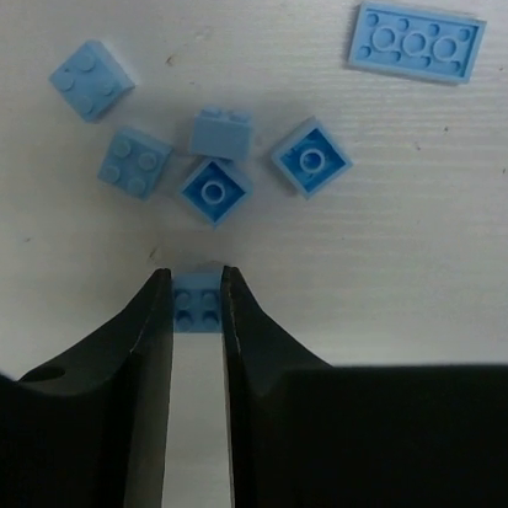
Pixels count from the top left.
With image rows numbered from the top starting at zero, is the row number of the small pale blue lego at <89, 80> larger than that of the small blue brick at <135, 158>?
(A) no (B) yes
(A)
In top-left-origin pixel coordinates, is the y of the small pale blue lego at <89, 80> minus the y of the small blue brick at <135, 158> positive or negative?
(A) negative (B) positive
(A)
